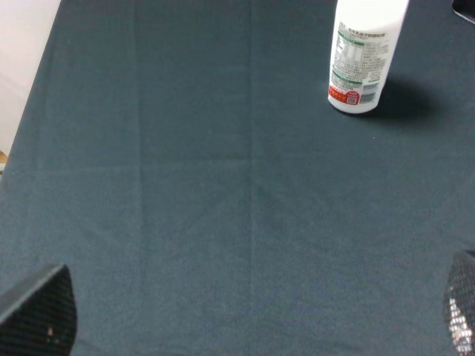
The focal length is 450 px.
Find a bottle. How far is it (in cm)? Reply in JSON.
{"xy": [368, 25], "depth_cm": 33.2}
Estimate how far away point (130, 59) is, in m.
0.461
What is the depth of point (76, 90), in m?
0.443
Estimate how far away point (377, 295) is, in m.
0.333
